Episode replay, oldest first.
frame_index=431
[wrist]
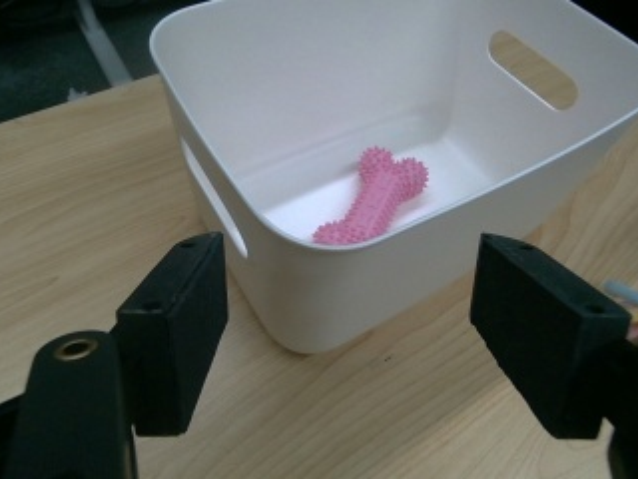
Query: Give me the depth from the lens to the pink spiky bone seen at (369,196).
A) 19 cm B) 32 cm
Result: B
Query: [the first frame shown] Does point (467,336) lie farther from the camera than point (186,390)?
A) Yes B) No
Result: A
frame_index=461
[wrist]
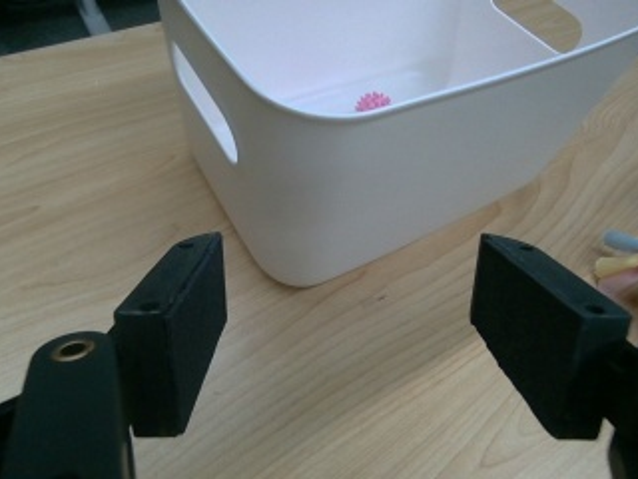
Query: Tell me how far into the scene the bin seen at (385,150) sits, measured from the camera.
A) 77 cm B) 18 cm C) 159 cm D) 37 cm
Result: B
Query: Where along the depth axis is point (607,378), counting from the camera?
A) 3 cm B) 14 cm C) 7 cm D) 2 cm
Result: C
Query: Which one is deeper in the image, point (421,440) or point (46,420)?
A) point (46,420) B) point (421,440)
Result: B
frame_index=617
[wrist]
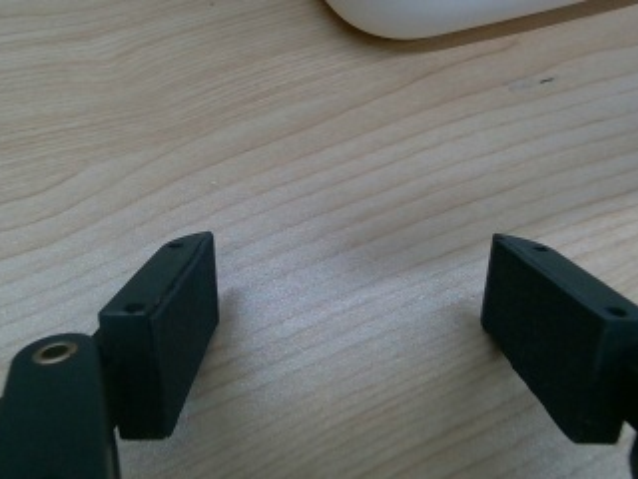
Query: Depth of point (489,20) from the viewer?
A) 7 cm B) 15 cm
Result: B
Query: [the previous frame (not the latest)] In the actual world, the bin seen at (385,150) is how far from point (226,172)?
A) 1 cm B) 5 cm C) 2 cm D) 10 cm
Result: D
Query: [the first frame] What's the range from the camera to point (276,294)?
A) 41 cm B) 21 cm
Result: B
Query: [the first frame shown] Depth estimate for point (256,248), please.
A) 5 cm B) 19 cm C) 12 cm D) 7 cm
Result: B
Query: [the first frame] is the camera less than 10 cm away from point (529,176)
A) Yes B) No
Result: B
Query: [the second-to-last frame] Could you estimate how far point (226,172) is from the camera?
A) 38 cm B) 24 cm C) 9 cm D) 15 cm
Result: B
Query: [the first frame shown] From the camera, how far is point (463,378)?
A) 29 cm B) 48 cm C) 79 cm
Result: A
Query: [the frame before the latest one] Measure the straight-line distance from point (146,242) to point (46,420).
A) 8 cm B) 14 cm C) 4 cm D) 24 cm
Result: D
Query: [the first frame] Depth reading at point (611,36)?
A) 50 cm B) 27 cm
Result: B
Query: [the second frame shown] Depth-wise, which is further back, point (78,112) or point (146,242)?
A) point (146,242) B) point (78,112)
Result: B
